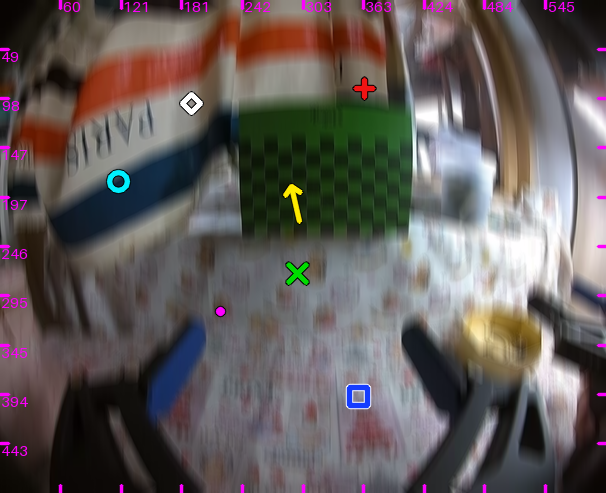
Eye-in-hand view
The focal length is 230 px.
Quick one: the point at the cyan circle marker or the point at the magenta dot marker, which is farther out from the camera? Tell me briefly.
The point at the magenta dot marker.

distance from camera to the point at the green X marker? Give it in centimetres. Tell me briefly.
It's about 26.4 cm away.

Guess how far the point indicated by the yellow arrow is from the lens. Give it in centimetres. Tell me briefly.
Somewhere near 21.4 cm.

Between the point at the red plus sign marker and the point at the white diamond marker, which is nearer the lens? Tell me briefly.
Pretty sure it's the point at the white diamond marker.

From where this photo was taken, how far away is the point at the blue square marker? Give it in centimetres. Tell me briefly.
Looks like 18.7 cm.

